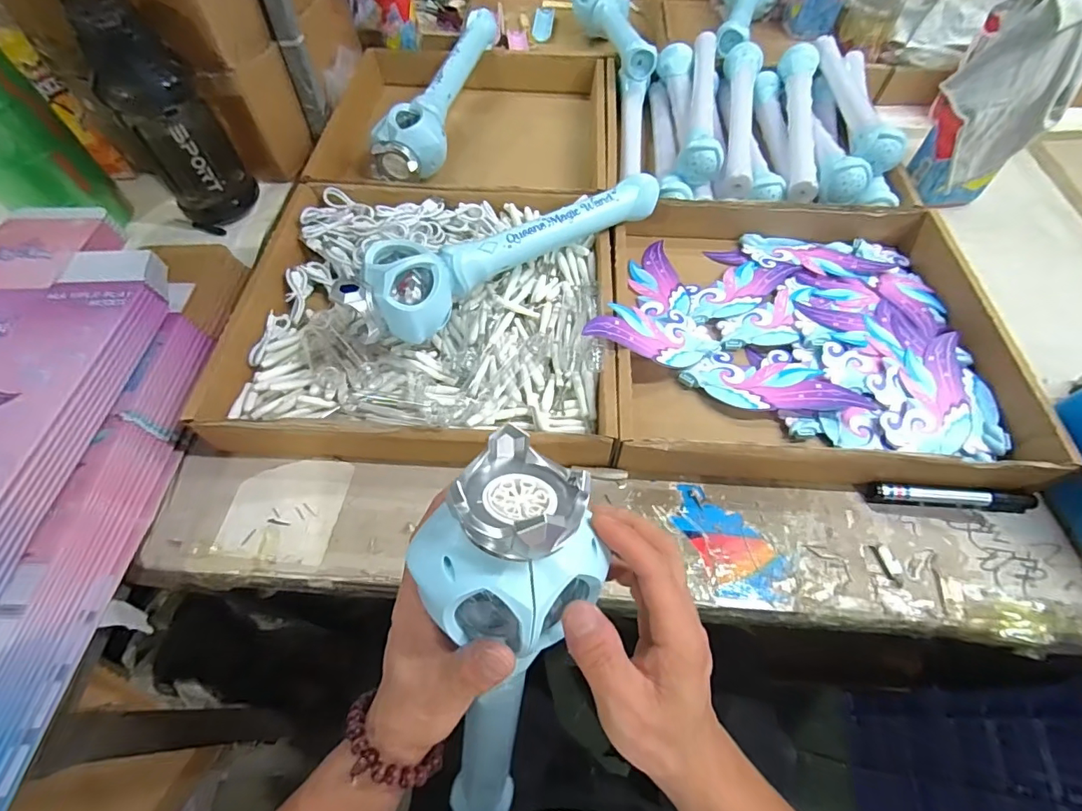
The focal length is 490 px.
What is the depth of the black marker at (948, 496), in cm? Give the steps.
Opposite edges: (860, 492), (1038, 504)
True span parallel to the image plane ≈ 15.8 cm
Span in the image = √((1038 − 860)² + (504 − 492)²) = 178 px
Depth = focal length × true span / span in the image = 490 × 15.8 / 178 = 43.5 cm
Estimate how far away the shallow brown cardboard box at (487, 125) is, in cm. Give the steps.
Opposite edges: (331, 116), (615, 124)
True span parallel to the image plane ≈ 42.0 cm
Span in the image = √((615 − 331)² + (124 − 116)²) = 284 px
Depth = focal length × true span / span in the image = 490 × 42.0 / 284 = 72.5 cm
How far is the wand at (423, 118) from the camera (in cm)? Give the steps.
Opposite edges: (498, 24), (374, 172)
True span parallel to the image plane ≈ 28.0 cm
Span in the image = √((498 − 374)² + (172 − 24)²) = 193 px
Depth = focal length × true span / span in the image = 490 × 28.0 / 193 = 71.1 cm
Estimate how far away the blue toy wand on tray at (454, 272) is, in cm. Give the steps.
Opposite edges: (361, 286), (655, 208)
True span parallel to the image plane ≈ 32.3 cm
Span in the image = √((655 − 361)² + (286 − 208)²) = 304 px
Depth = focal length × true span / span in the image = 490 × 32.3 / 304 = 52.1 cm
